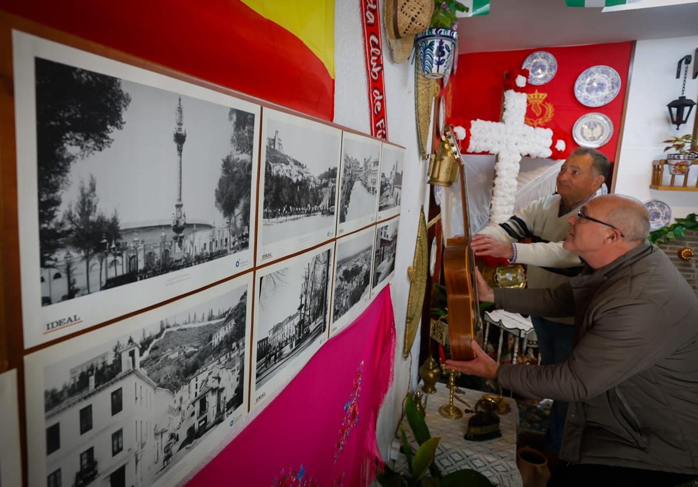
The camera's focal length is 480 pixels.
Question: Now determine: the black and white photograph at pixel [124, 185] or the ceramic planter at pixel [436, 52], which is farther from the camera?
Answer: the ceramic planter

Question: For the ceramic planter at pixel [436, 52], is its width over 35 centimetres? Return a boolean.
Answer: false

